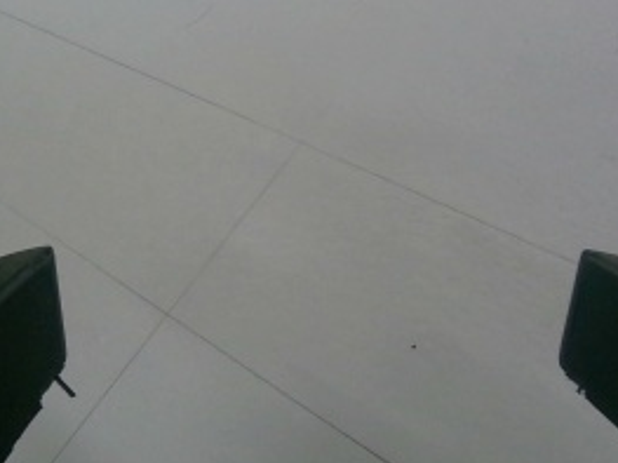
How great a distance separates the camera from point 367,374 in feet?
0.573

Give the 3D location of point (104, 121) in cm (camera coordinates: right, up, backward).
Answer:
(-9.9, 5.3, -24.0)

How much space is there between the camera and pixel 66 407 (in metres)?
0.175

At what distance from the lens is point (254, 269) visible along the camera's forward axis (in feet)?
0.644

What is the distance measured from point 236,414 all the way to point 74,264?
93 mm

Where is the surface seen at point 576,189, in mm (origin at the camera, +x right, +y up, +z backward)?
(101, 16, -204)

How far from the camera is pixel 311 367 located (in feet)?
0.580

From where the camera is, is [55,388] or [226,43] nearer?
[55,388]

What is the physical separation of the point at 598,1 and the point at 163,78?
209 mm

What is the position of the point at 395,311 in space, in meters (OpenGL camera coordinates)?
(0.030, -0.028, -0.185)

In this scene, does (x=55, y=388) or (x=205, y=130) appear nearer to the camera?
(x=55, y=388)

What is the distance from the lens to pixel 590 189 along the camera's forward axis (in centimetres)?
20.3

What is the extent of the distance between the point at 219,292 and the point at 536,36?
0.607 feet

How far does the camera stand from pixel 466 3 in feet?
0.847

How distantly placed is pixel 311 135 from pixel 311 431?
0.123 meters

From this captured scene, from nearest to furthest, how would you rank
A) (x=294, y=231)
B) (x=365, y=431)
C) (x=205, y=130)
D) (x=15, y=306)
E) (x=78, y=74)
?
(x=15, y=306) → (x=365, y=431) → (x=294, y=231) → (x=205, y=130) → (x=78, y=74)

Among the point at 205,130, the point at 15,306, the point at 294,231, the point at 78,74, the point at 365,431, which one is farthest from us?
the point at 78,74

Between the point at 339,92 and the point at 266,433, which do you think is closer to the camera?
the point at 266,433

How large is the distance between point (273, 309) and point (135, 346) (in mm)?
53

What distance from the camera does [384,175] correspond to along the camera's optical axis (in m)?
0.213

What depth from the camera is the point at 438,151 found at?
0.711 ft

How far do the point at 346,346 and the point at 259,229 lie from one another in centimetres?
5.8

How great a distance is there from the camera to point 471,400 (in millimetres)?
169
